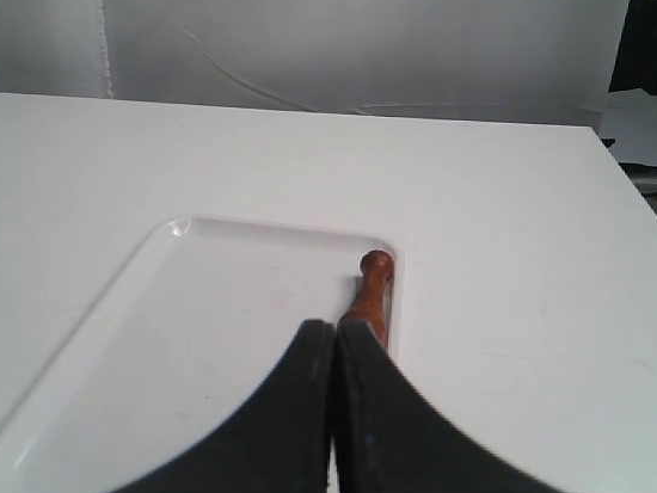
Calculate the distance from pixel [102, 112] to pixel [14, 449].
a. 0.461 metres b. 2.198 metres c. 1.006 metres d. 0.211 metres
=> a
Give me the direct distance from pixel [584, 222] to pixel [528, 216].
a. 0.007 metres b. 0.013 metres c. 0.024 metres d. 0.046 metres
=> d
Less than 0.3 metres from the camera: is that where pixel [102, 112] is?
a. Yes b. No
=> b
What's the depth of pixel [527, 357] in this frame?
a. 0.375 metres b. 0.186 metres c. 0.092 metres d. 0.756 metres
=> a
